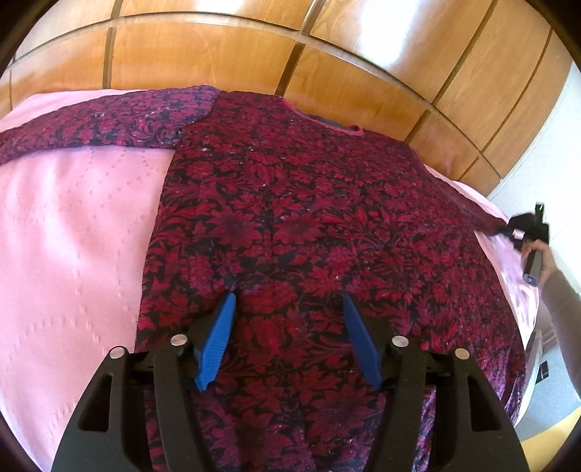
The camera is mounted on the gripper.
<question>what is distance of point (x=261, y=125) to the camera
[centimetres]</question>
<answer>About 21.9 centimetres</answer>
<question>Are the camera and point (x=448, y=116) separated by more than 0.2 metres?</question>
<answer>Yes</answer>
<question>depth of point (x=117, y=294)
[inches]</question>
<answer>About 3.5 inches</answer>
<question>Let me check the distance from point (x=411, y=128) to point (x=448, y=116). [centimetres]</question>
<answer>About 14.4 centimetres</answer>
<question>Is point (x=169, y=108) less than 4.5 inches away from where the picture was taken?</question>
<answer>No</answer>
